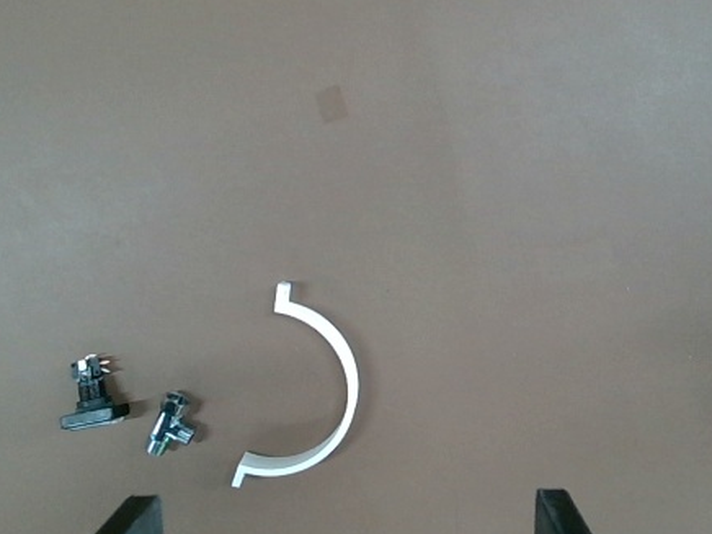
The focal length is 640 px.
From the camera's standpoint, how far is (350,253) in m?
0.573

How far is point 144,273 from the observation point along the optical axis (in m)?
0.592

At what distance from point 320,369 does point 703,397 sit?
34.9 centimetres

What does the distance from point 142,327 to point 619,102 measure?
47.5 cm

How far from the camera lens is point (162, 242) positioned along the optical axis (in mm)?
588

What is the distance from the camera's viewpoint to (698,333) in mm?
551

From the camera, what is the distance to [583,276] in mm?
556

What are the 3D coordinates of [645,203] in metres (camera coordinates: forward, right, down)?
(0.545, 0.257, -0.056)

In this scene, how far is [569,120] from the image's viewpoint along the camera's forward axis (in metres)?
0.545

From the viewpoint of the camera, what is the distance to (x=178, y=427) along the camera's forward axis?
589mm

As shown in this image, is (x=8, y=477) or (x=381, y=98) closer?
(x=381, y=98)

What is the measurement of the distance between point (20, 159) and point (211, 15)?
219 millimetres

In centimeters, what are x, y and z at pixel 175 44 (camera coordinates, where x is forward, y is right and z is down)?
(57.1, -16.0, -19.8)

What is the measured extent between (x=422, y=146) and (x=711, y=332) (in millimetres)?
309

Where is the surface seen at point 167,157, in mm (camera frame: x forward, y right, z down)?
(581, -169, -99)

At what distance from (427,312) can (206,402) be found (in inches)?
8.73

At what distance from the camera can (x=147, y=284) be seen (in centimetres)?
59.3

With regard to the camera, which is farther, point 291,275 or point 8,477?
point 8,477

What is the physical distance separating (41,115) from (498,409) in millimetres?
495

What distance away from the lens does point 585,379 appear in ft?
1.849

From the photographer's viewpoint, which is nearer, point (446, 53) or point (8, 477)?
point (446, 53)
